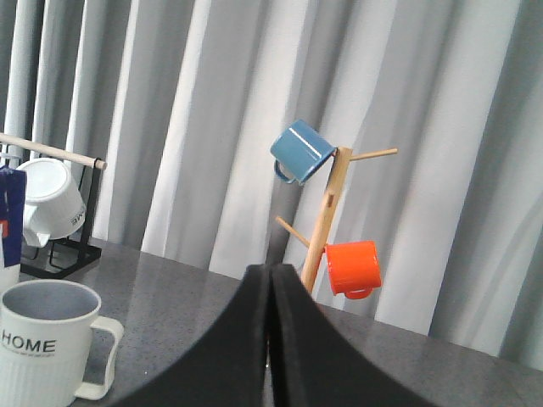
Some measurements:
Find the distance between the spot at pixel [82, 125] and the camera.
A: 411mm
B: 217mm
C: 778mm
D: 115mm
Answer: C
What's the length of the vector from the spot at pixel [358, 247] to the spot at pixel [125, 207]?
A: 472mm
B: 1019mm
Answer: A
In this picture, how far from the camera is the spot at pixel [423, 223]?
A: 707mm
B: 1368mm
Answer: A
Compared with the spot at pixel [125, 207], is the spot at pixel [358, 247] farther from the camera?
A: Yes
B: No
Answer: B
Estimate the distance from the camera to the spot at pixel [78, 204].
A: 618mm
B: 369mm
C: 131mm
D: 220mm
Answer: A
Quick one: depth of the spot at pixel [201, 255]?
A: 407mm
B: 817mm
Answer: B
How far is the spot at pixel [468, 18] from me, looking through this camera?
A: 433mm
B: 1424mm
C: 644mm
D: 958mm
Answer: C
